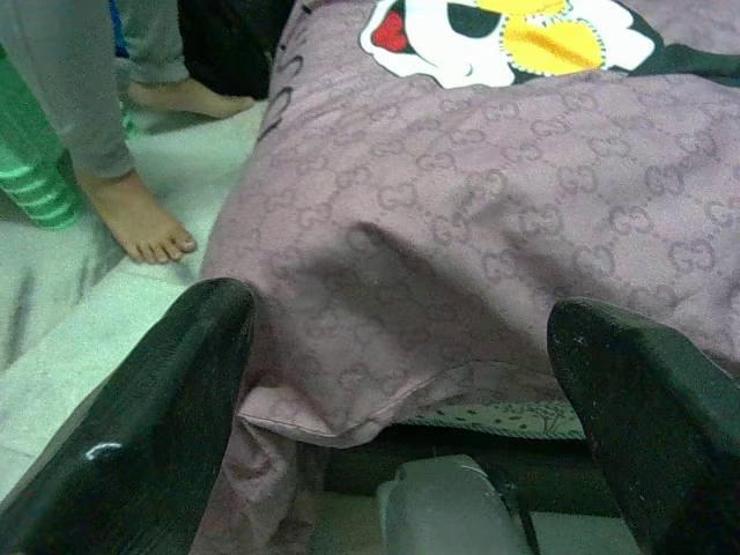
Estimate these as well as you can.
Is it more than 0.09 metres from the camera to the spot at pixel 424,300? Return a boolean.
true
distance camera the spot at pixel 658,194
0.186 metres
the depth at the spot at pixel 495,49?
0.303 metres
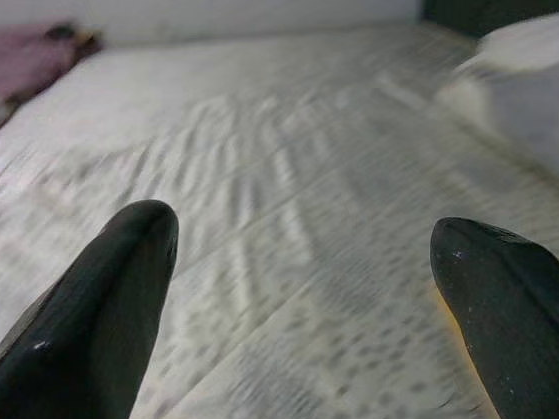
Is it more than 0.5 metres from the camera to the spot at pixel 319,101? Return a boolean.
true
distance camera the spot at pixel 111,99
0.872 metres
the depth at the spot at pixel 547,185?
0.485 metres
